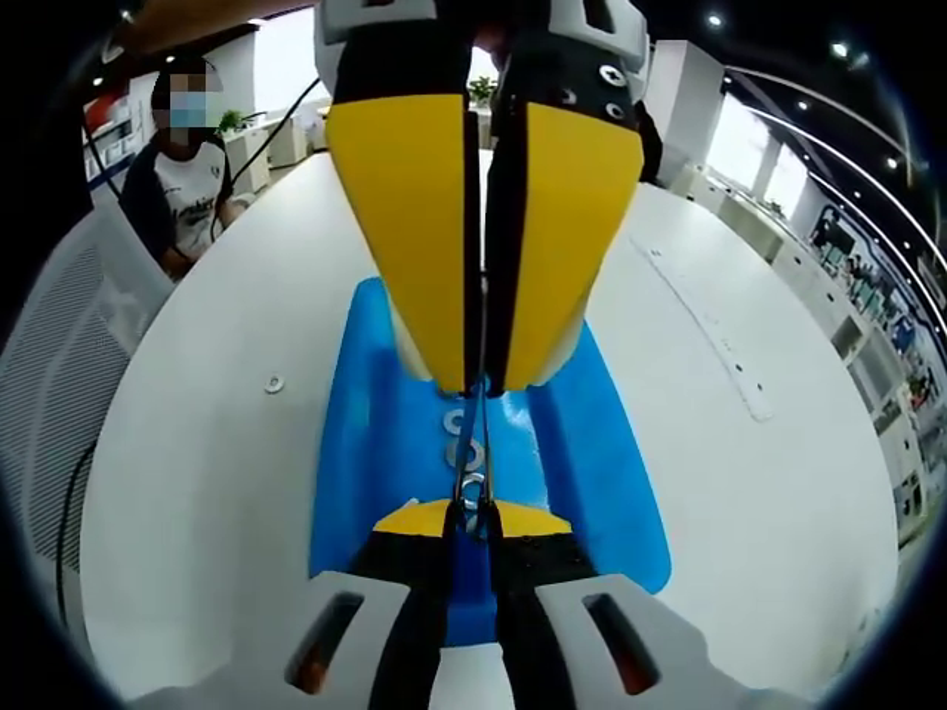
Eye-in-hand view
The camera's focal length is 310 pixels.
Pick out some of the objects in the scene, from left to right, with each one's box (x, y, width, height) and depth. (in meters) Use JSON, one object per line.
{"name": "white cabinet", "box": [266, 120, 40, 49], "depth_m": 2.629}
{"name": "blue plastic tray", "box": [309, 278, 361, 367], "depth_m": 0.157}
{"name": "metal washer", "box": [442, 408, 23, 28], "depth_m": 0.162}
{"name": "metal washer", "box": [445, 439, 40, 33], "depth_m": 0.153}
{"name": "white plastic strip", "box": [630, 241, 144, 181], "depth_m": 0.230}
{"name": "white cabinet", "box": [684, 172, 43, 42], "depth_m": 2.015}

